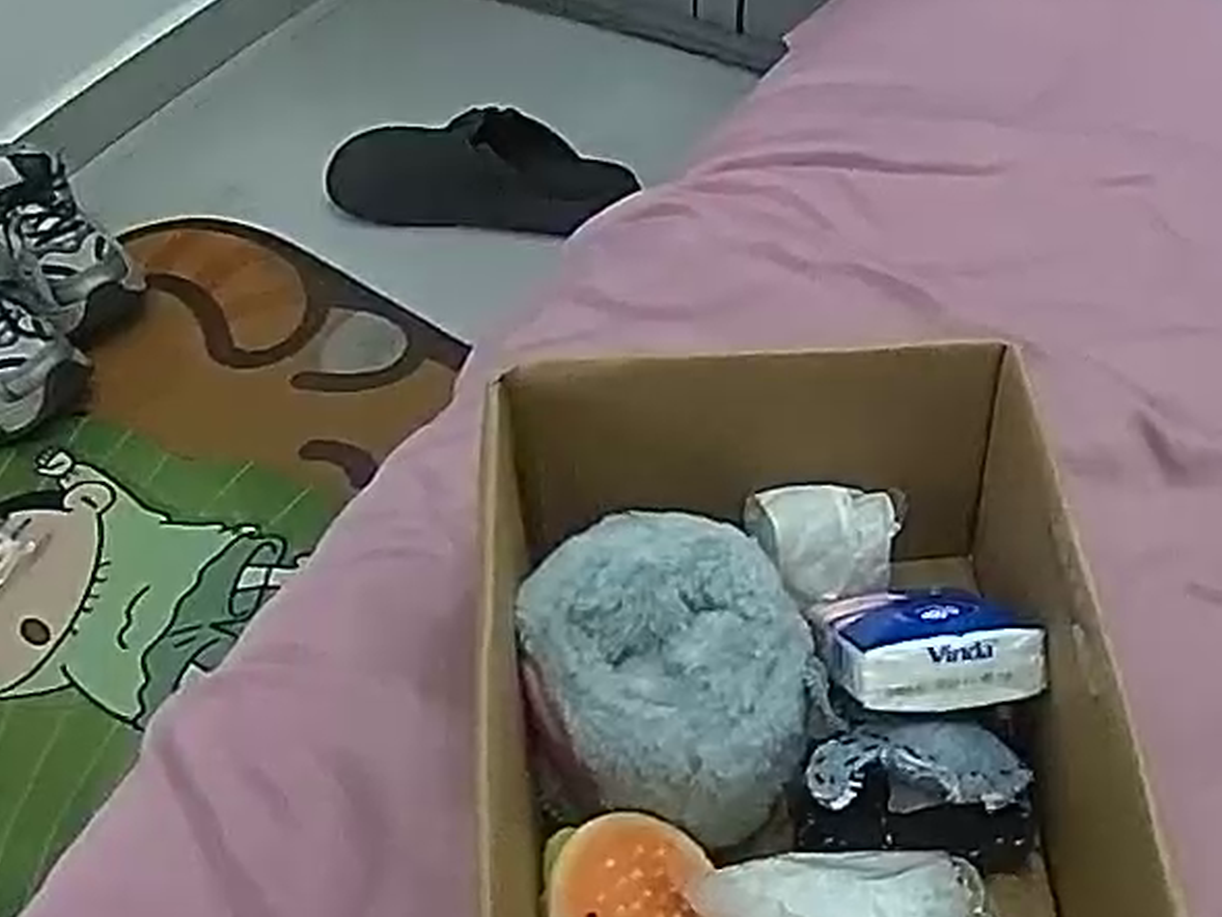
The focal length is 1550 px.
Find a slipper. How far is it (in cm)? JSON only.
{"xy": [474, 169], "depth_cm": 130.0}
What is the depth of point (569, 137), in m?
1.441
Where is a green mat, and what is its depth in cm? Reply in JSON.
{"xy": [69, 604], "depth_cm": 103.5}
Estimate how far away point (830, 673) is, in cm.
43.3
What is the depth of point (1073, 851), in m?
0.406
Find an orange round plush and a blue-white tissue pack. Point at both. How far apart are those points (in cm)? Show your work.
Orange round plush: pixel (633, 909), depth ≈ 38.7 cm
Blue-white tissue pack: pixel (930, 656), depth ≈ 40.6 cm
Gap in the image plane ≈ 9.9 cm
Depth gap = 40.6 - 38.7 = 1.9 cm
Distance = √(gap in the image plane² + depth gap²) = √(9.9² + 1.9²) = 10.1 cm
